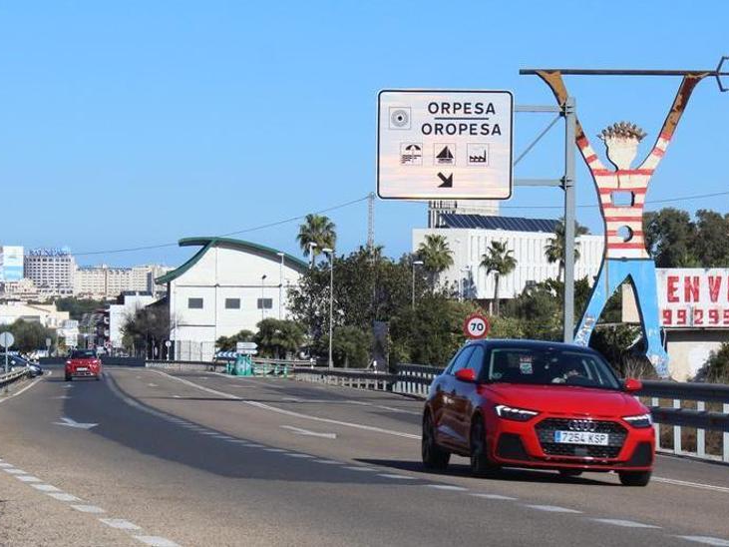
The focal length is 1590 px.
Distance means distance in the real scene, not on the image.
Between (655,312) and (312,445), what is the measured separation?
23.4m

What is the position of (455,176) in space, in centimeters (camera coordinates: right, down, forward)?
(192, -206, 3352)

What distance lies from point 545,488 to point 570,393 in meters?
1.00

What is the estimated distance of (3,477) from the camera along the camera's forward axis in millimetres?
15466

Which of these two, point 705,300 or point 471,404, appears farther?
point 705,300

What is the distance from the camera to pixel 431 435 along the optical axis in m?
17.5

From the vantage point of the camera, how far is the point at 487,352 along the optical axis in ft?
54.2

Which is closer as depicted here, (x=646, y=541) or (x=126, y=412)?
(x=646, y=541)

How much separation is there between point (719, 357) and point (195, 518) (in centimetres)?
4245

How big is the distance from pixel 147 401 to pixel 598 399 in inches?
1072

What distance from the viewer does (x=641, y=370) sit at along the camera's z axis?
36.3m

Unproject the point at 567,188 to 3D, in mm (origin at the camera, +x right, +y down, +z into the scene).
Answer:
(4208, -1764, 32712)

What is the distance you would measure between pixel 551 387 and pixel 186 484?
372 cm

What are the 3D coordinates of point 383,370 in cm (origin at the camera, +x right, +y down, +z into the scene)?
(82, 417, 6807)

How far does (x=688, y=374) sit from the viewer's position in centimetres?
5730

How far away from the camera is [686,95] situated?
40978mm

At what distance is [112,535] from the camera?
10.7 m

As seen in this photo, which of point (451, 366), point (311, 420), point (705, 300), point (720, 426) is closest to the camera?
point (451, 366)

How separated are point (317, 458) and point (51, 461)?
3226mm

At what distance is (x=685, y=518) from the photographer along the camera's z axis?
12235mm

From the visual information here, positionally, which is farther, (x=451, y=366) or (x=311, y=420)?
(x=311, y=420)

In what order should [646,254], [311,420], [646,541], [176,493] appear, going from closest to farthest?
[646,541] < [176,493] < [311,420] < [646,254]

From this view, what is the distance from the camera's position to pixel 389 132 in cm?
3390
